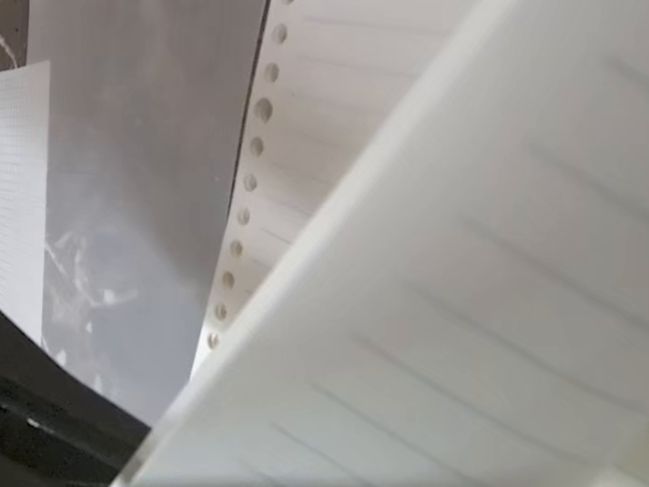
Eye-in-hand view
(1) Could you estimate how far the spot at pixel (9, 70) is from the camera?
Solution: The depth is 12.4 inches.
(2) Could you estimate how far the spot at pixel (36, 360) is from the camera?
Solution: The depth is 4.7 inches.
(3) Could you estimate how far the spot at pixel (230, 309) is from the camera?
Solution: The depth is 7.7 inches.
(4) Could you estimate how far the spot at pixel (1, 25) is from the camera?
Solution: The depth is 12.7 inches.
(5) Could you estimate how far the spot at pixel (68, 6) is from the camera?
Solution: The depth is 10.4 inches.
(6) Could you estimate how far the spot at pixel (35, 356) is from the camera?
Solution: The depth is 4.7 inches.
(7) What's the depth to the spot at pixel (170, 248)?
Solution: 8.5 inches or so.
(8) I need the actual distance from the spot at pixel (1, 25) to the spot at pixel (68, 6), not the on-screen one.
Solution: That's roughly 3.7 inches.
